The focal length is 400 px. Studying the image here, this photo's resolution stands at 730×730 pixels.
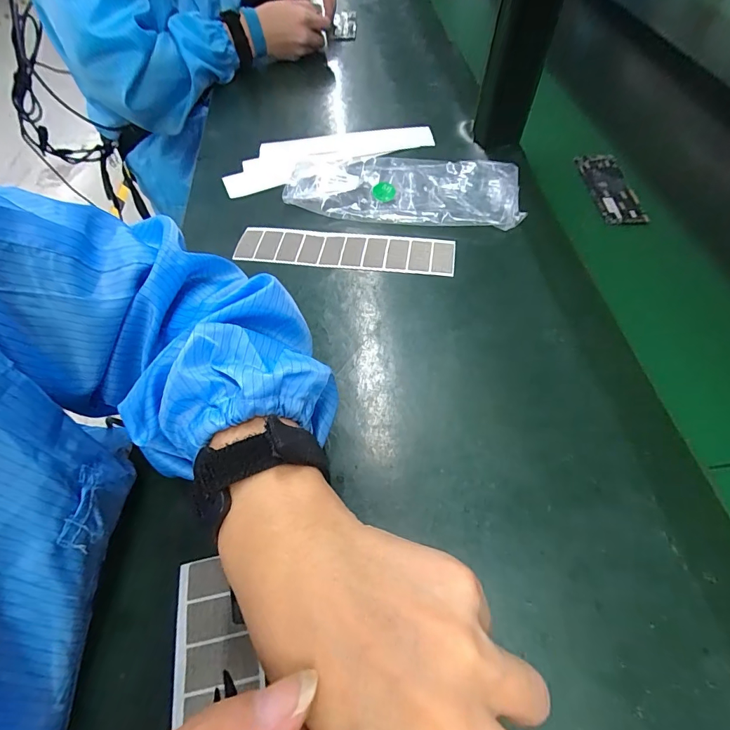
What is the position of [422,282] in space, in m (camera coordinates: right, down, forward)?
(0.054, -0.077, 0.372)

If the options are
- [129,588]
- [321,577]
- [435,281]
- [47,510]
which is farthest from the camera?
[435,281]

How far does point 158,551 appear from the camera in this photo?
0.263m

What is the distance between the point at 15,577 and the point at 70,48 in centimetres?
70.5

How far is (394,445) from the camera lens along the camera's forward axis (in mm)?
286

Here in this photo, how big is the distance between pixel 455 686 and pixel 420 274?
1.038 ft

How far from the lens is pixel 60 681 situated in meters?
0.192

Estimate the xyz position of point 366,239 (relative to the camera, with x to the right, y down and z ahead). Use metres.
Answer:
(0.002, -0.128, 0.405)

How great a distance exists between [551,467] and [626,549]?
0.060m

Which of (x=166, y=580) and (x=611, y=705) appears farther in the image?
(x=166, y=580)

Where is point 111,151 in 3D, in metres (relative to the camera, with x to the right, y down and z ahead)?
(-0.510, -0.430, 0.803)

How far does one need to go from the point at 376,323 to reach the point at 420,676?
0.857 ft

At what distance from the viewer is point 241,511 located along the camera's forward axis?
155 millimetres

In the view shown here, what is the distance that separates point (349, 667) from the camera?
12.1 centimetres

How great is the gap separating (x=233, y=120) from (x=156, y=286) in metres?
0.458

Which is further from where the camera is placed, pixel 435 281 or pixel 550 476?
pixel 435 281

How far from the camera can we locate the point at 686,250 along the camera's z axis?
0.455 m

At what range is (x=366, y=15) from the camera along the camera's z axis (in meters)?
0.844

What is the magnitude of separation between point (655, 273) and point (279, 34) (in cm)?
64.0

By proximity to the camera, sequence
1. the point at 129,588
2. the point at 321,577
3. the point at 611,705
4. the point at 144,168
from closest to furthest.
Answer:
the point at 321,577 < the point at 611,705 < the point at 129,588 < the point at 144,168

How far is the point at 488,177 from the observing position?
0.425 m

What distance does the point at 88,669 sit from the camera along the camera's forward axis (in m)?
0.219

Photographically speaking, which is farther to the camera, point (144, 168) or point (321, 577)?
point (144, 168)
